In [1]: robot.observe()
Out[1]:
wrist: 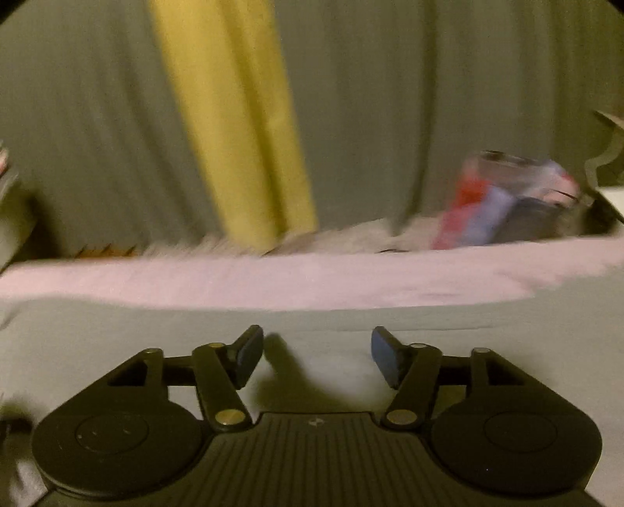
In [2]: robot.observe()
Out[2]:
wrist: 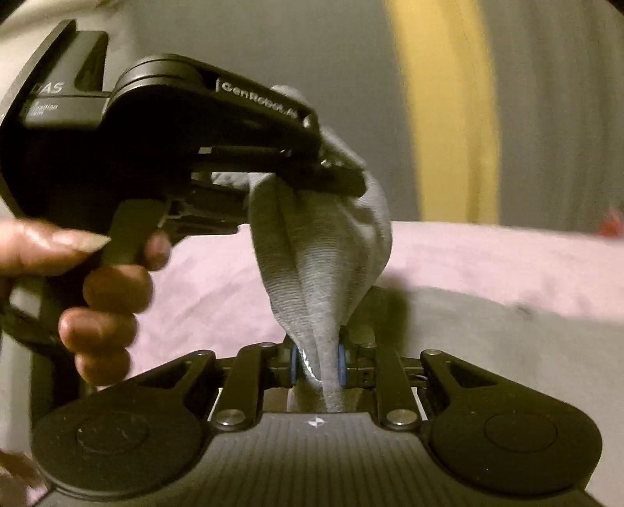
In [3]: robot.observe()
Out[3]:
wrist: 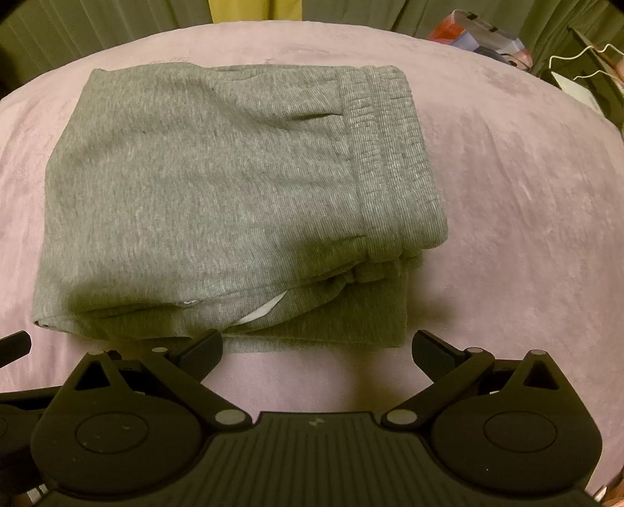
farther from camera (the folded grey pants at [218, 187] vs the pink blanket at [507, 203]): the pink blanket
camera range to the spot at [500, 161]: 0.261 m
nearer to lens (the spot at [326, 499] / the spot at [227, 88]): the spot at [326, 499]
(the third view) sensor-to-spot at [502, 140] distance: 0.268 m
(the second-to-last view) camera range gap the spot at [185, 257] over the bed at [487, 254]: 0.192 m
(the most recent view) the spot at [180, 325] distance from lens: 0.142 m
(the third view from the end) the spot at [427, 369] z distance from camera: 0.075 m
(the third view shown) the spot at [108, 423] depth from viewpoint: 0.042 m
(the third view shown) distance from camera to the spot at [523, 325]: 0.224 m
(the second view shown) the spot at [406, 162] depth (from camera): 1.068 m
